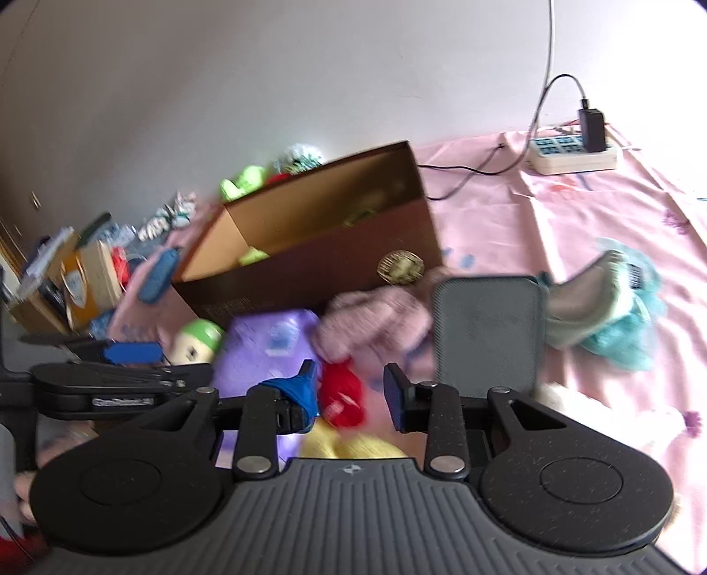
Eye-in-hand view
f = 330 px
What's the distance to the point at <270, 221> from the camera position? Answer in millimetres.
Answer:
Depth: 535 millimetres.
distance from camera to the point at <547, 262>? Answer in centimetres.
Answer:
Depth: 32.0 centimetres.
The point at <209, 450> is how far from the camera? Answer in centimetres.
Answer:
About 6.8 centimetres from the camera.
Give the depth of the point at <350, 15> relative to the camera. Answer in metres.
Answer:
Roughly 0.502 metres.
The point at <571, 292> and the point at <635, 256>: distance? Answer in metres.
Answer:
They're about 0.077 metres apart.
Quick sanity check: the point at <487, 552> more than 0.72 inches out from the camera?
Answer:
Yes
